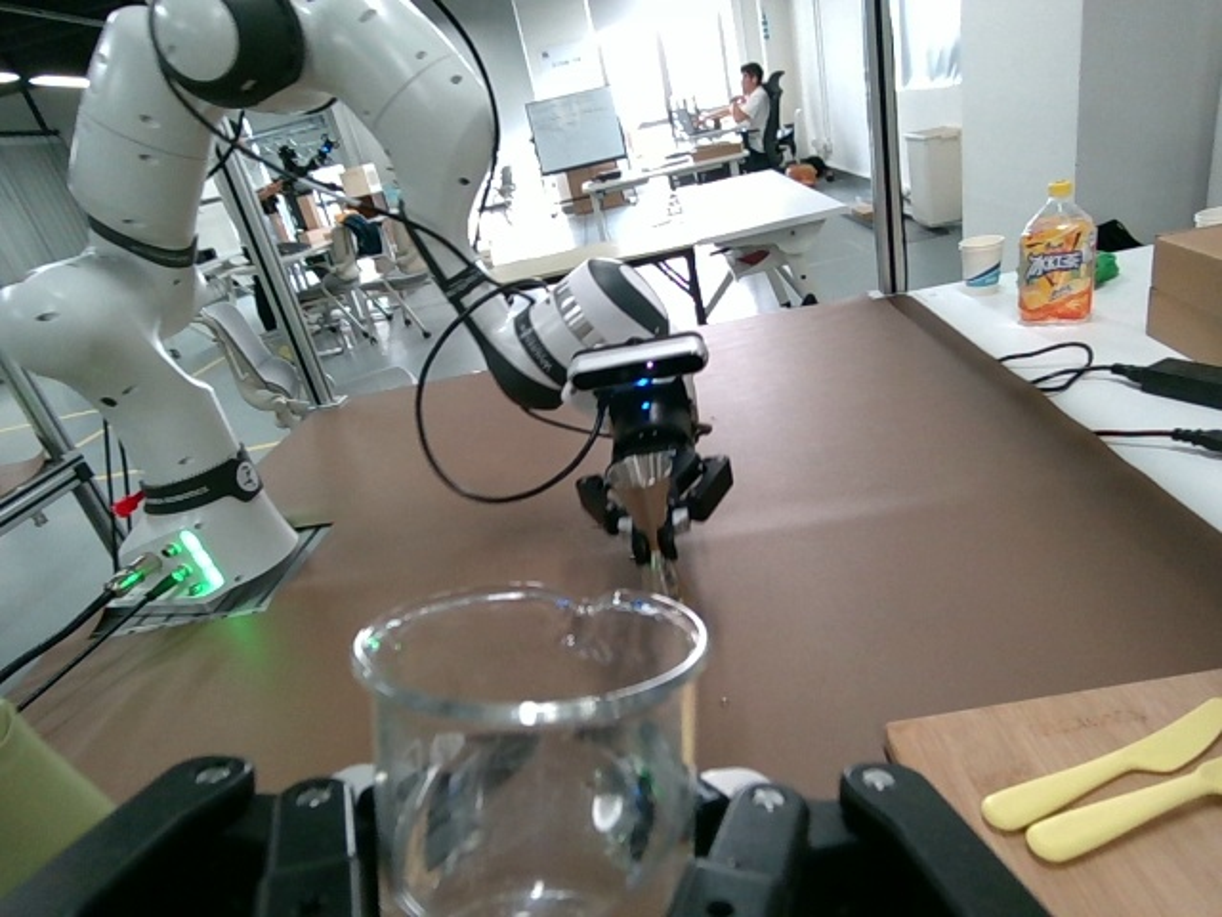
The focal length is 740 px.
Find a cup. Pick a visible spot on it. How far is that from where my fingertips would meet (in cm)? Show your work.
Where the fingertips would meet: pixel (567, 731), depth ≈ 16.4 cm
Cup: pixel (531, 707), depth ≈ 11.1 cm
Ahead = object depth - fingertip depth = 11.1 - 16.4 = -5.3 cm
Right of the fingertips ≈ -0.2 cm
Down from the fingertips ≈ -2.3 cm
Straight-line distance = √(ahead² + right² + down²) = √((-5.3)² + (-0.2)² + (-2.3)²) = 5.8 cm
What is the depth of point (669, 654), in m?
0.14
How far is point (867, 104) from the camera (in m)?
1.25
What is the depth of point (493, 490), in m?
0.98
